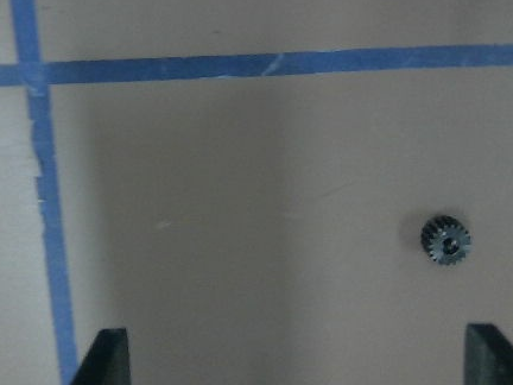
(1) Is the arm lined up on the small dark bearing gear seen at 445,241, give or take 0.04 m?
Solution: No
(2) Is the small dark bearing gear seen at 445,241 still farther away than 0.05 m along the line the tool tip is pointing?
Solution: Yes
